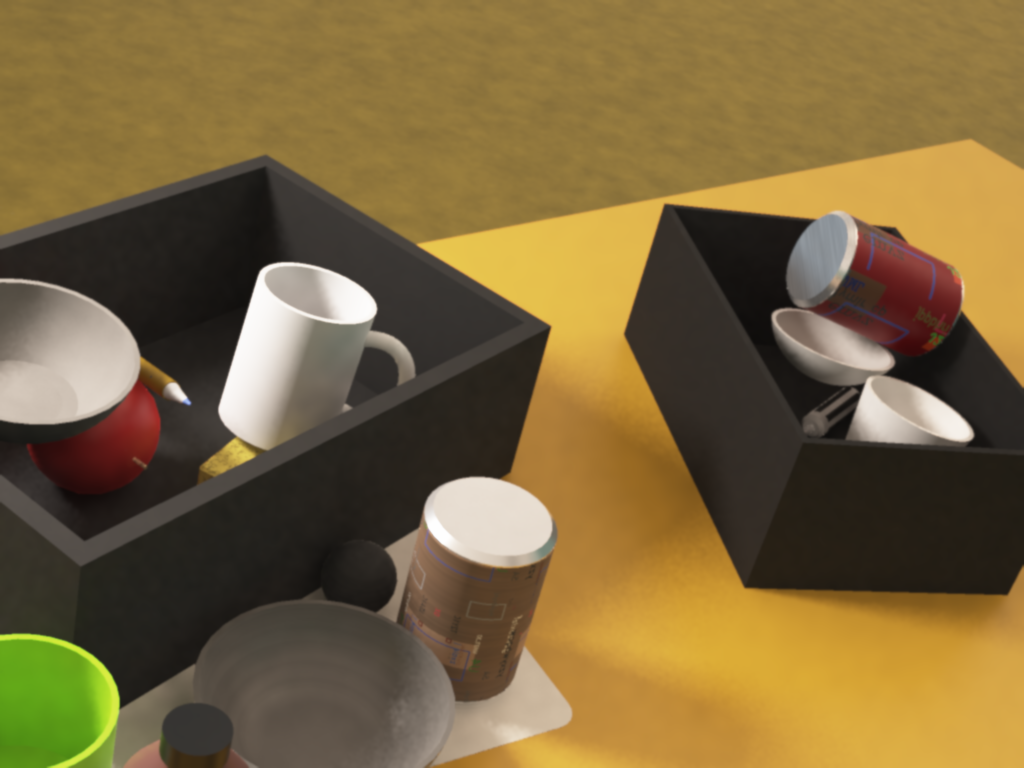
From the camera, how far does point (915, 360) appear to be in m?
1.22

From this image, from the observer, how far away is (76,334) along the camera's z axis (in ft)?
3.07

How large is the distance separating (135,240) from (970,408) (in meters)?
0.60

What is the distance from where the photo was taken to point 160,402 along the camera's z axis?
41.80 inches

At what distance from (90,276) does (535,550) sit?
1.224 ft

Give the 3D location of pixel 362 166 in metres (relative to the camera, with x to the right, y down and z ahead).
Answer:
(-0.268, -0.390, 2.861)

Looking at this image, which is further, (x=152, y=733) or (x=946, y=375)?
(x=946, y=375)

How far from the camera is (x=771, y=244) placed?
4.107ft

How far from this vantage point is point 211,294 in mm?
1143

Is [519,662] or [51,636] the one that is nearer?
[51,636]

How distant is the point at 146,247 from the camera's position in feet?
3.48

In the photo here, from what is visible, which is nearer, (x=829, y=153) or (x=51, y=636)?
(x=51, y=636)

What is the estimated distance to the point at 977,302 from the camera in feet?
4.83

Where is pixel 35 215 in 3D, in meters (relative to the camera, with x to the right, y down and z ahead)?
(-0.738, -0.261, 2.473)

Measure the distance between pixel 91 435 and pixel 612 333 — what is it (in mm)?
485

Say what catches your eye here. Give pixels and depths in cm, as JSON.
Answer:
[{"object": "screwdriver", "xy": [831, 412], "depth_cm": 120.7}, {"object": "can", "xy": [477, 581], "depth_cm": 84.3}]

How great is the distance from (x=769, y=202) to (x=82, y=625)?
0.95 m

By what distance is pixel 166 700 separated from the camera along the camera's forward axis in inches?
33.51
